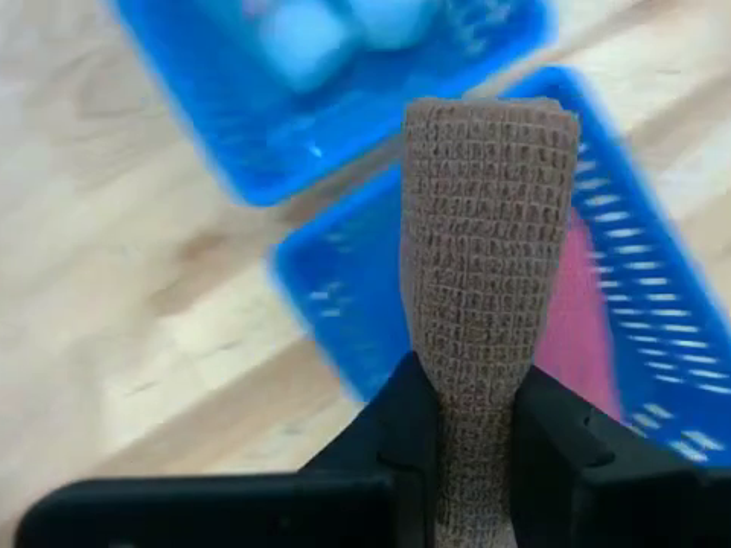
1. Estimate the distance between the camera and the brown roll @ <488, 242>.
About 7.5 centimeters
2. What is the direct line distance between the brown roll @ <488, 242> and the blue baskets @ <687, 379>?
About 14.5 centimeters
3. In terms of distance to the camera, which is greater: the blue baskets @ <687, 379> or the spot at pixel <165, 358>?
The spot at pixel <165, 358>
